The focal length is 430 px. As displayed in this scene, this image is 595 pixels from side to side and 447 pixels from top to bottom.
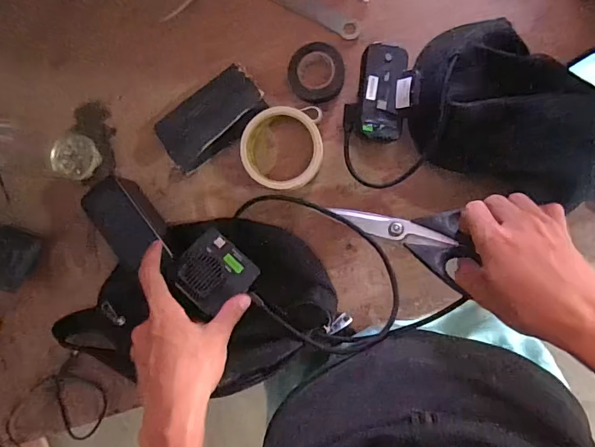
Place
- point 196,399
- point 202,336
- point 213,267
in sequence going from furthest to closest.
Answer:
point 213,267 > point 202,336 > point 196,399

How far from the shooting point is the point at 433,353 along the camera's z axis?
0.395m

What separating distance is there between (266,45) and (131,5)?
17.9cm

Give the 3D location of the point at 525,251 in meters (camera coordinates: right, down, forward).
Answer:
(0.173, 0.022, 0.328)

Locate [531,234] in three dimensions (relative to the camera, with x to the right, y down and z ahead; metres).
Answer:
(0.181, 0.008, 0.334)

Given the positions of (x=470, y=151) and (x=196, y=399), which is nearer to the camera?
(x=196, y=399)

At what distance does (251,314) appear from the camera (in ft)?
1.572

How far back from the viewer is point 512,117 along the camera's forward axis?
1.402ft

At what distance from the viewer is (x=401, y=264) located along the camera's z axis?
0.494 metres

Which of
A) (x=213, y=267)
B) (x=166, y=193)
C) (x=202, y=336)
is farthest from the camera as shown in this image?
(x=166, y=193)

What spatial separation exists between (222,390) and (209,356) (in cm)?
5.3

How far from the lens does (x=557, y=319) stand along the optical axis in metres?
0.311

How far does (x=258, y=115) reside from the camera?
1.597 ft

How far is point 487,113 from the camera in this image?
42.9cm

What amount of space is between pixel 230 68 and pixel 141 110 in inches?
5.17

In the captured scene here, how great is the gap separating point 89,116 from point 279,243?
0.294 meters

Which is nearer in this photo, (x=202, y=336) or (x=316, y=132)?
(x=202, y=336)

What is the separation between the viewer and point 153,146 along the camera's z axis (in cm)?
54.2

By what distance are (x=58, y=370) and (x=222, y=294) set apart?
0.265 metres

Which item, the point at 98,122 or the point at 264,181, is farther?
the point at 98,122

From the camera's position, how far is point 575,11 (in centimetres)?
47.6

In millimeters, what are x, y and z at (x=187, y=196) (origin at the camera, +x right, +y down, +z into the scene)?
(-136, -33, 533)

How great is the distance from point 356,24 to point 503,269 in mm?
334
